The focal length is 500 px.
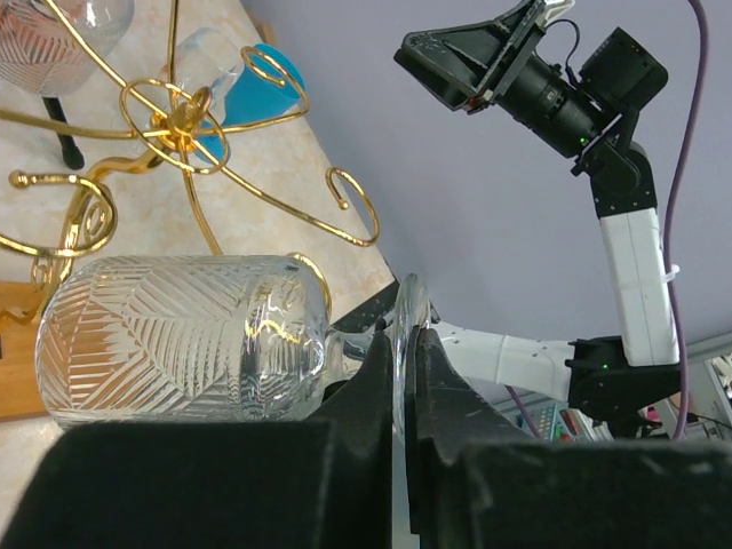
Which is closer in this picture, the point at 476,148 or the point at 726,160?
the point at 726,160

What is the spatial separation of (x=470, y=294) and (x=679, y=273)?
0.371 metres

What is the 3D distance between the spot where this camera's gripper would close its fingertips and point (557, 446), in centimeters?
11.6

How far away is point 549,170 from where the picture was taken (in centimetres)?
82.2

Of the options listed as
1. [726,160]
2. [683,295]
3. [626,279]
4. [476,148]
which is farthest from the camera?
[476,148]

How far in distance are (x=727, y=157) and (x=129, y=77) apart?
0.848 m

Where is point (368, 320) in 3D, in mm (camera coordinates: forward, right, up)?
(835, 7, -78)

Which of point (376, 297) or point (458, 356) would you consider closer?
point (458, 356)

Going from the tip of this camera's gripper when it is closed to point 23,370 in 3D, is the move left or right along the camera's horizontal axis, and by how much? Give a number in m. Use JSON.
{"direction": "left", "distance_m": 0.301}

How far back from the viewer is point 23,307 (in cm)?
46.1

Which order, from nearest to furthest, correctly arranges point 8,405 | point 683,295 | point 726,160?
point 8,405 → point 726,160 → point 683,295

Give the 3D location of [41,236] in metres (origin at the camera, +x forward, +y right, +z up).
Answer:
(0.512, -0.318, 0.038)

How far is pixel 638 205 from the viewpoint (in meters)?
0.464

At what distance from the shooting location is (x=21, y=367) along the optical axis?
0.438 m

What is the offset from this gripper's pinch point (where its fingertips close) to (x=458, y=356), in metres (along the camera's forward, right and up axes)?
(0.484, 0.107, -0.086)

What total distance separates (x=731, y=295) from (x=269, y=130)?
798mm

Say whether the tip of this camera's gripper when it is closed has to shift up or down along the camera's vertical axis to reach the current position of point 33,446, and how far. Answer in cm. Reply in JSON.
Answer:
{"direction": "down", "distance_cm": 12.6}

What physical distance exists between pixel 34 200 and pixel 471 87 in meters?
0.446

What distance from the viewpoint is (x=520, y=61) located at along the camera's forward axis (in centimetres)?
43.5

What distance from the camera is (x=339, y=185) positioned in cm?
94.4

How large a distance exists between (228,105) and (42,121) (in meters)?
0.222

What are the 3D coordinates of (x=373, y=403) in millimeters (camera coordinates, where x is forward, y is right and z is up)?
(89, 2, -23)

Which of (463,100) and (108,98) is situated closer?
(463,100)

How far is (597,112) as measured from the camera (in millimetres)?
449

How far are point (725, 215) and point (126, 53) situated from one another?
890 millimetres

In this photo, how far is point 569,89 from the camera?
45.0 cm

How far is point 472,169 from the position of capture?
2.922 ft
